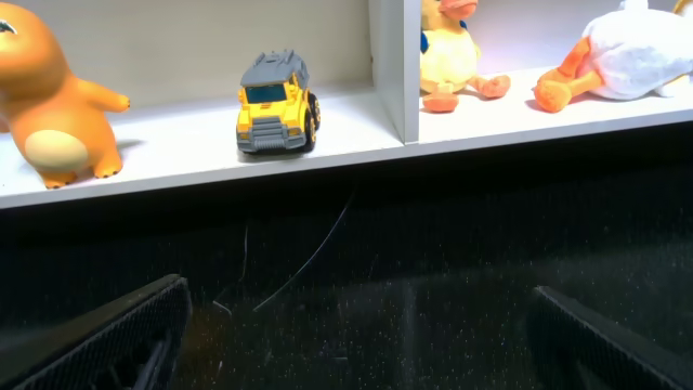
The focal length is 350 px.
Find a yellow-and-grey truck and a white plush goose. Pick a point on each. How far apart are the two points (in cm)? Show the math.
Yellow-and-grey truck: pixel (278, 103), depth ≈ 29.2 cm
White plush goose: pixel (628, 54), depth ≈ 29.4 cm
Gap across the image ≈ 29.8 cm
Depth gap = 29.4 − 29.2 = 0.2 cm
Total distance = √(gap across the image² + depth gap²) = √(29.8² + 0.2²) = 29.8 cm
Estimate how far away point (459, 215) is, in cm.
35.4
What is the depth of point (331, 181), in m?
0.433
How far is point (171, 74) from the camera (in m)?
0.433
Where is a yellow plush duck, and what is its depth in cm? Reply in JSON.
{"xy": [449, 54], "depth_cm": 34.0}
